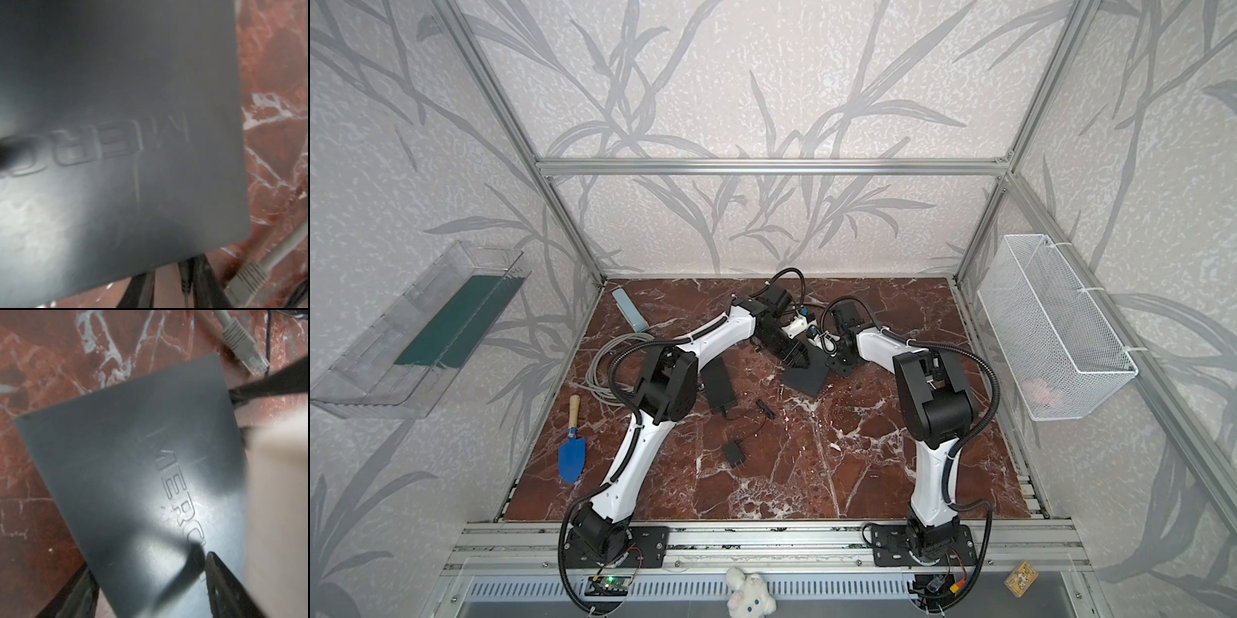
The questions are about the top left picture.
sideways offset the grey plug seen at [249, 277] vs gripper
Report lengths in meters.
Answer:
0.048 m to the right.
